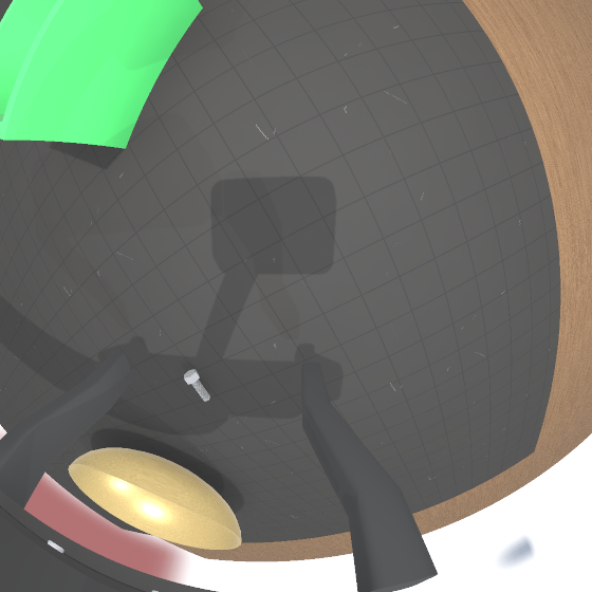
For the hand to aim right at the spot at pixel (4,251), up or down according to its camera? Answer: up
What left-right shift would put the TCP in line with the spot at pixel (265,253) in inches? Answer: 1.3 inches right
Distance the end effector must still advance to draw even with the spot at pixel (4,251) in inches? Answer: approx. 1.3 inches
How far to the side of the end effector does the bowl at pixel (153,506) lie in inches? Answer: 5.4 inches left
